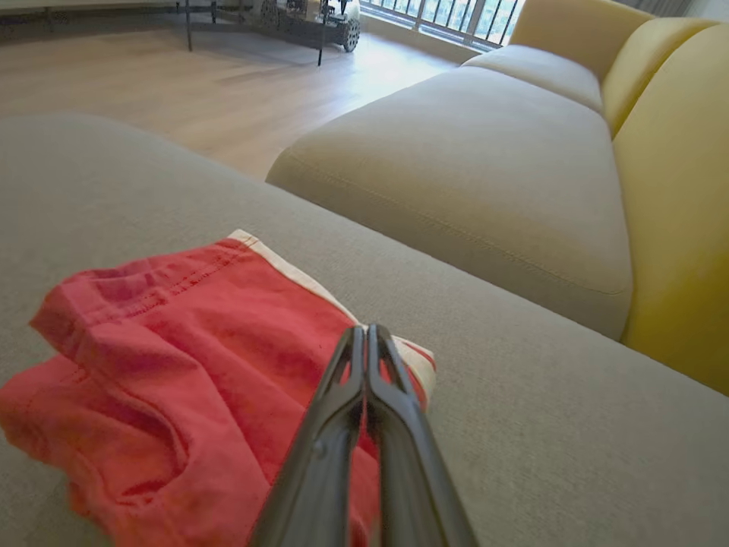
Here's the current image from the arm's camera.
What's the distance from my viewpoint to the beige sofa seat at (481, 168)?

61.4 centimeters or so.

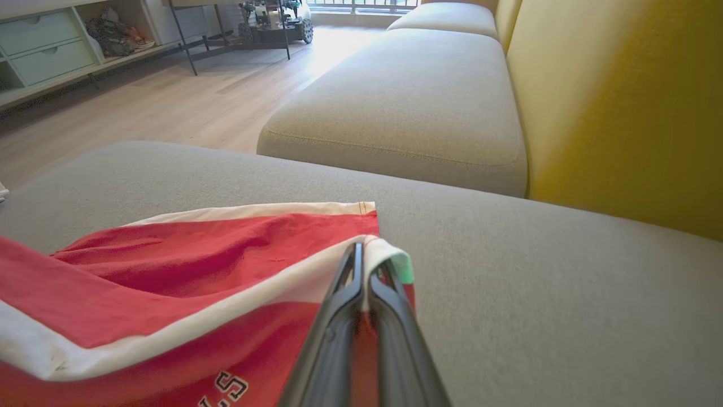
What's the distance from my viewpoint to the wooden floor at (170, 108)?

157.2 centimeters or so.

